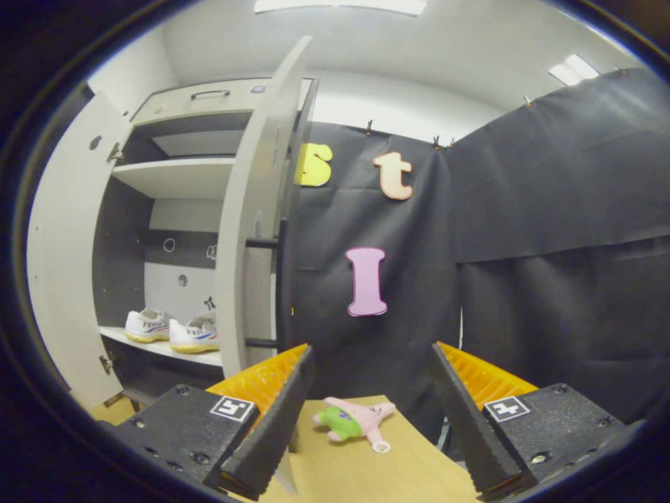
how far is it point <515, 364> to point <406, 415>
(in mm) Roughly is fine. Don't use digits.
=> five hundred ninety-one millimetres
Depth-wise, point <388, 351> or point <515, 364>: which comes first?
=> point <515, 364>
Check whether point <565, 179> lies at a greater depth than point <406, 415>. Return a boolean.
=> false
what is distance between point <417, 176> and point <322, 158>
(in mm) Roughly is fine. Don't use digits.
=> four hundred sixty-two millimetres
